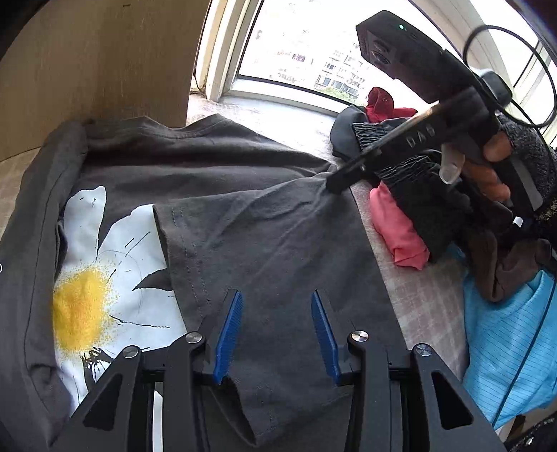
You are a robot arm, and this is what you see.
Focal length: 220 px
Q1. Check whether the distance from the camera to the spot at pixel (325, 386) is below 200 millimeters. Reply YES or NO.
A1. YES

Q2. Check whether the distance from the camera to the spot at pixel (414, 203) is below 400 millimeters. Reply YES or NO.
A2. YES

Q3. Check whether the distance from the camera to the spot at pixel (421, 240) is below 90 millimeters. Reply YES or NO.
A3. NO

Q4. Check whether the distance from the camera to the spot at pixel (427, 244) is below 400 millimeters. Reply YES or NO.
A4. YES

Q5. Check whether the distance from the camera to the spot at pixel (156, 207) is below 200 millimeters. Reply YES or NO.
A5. YES

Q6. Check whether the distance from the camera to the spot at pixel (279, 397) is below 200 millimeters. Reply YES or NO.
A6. YES

